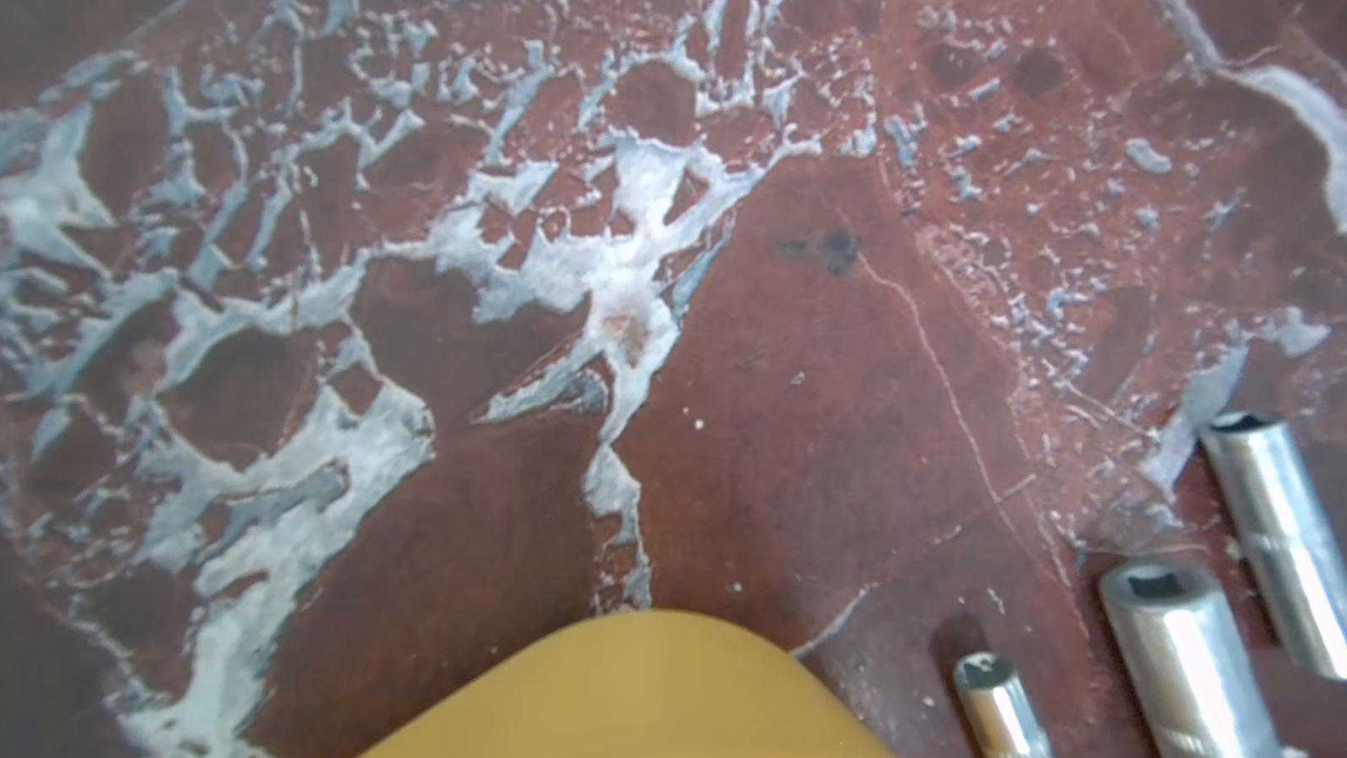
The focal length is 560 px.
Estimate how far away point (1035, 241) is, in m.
0.112
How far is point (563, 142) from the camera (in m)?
0.104
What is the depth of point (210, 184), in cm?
9.9
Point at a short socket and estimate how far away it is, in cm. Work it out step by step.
Location: (1008, 730)
Endpoints: (982, 752), (1040, 724)
Size in pixels = √((1040 − 982)² + (752 − 724)²) = 64 px
Physical size ≈ 1.1 cm
Depth = focal length × physical size / size in pixels = 560 × 1.1 / 64 = 9.6 cm
